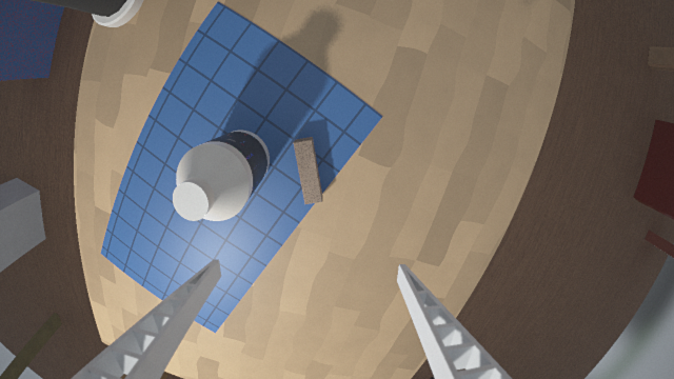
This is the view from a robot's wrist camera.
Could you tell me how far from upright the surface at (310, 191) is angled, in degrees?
90
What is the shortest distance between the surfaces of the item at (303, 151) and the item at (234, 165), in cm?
3.3
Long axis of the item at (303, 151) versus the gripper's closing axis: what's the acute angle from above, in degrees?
80
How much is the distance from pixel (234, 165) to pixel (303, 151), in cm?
9.8
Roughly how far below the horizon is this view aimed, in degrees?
72
